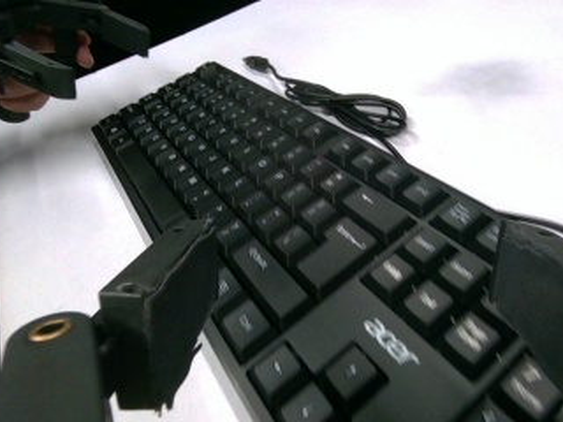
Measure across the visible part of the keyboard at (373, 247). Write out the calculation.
Actual span ~ 12.9 cm
Edges: (208, 339), (467, 196)
Span in pixels = sqrt((467 - 208)**2 + (339 - 196)**2) = 296 px
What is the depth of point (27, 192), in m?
0.305
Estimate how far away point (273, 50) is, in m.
0.405
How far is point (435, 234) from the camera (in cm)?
16.1
